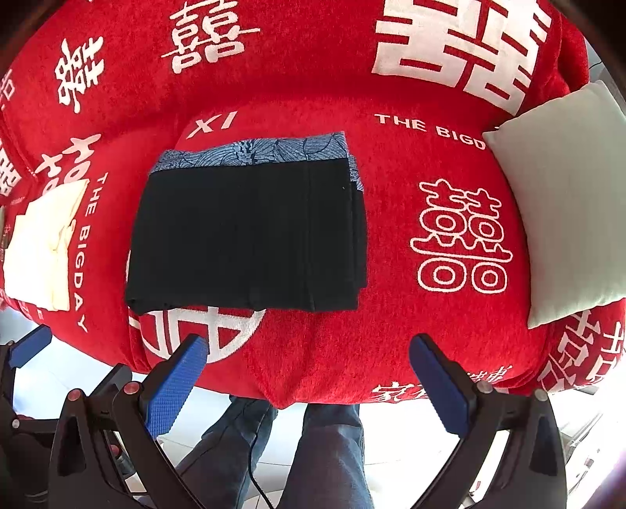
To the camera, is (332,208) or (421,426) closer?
(332,208)

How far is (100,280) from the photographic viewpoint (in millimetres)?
321

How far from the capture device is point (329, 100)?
1.179 ft

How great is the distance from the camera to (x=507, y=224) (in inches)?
11.58

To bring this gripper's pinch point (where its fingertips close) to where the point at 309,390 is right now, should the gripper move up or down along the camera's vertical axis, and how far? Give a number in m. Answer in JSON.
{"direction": "down", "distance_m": 0.127}

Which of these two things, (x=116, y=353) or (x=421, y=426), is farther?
(x=421, y=426)

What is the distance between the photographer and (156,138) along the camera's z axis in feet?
1.278

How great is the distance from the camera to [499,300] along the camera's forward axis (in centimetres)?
27.3

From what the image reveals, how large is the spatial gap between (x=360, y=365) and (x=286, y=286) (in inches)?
5.93

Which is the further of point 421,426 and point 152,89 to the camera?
point 421,426

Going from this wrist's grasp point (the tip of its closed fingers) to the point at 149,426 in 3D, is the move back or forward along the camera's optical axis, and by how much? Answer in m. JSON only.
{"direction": "back", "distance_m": 0.073}

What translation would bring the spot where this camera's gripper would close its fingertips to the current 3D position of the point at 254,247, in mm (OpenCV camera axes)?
(-53, -55, 103)

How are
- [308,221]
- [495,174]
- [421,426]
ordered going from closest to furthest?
[308,221] < [495,174] < [421,426]

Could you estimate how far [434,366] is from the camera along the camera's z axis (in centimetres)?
8.6

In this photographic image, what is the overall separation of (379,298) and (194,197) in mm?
249

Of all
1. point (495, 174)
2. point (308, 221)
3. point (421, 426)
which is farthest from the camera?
point (421, 426)

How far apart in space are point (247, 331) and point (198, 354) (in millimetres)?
187

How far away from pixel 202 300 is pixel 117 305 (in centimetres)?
24.1

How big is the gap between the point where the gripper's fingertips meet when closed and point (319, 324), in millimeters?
158

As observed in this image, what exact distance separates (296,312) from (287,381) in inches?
3.78

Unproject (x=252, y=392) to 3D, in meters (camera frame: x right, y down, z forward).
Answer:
(-0.078, 0.177, 0.301)

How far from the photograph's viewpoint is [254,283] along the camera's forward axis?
8.88 inches

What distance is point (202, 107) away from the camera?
37.2 cm

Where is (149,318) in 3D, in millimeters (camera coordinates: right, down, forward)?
(-245, 81, 309)

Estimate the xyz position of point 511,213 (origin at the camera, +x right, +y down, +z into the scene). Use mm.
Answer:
(352, -91, 299)

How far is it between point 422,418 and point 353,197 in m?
0.949

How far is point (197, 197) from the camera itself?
0.245 metres
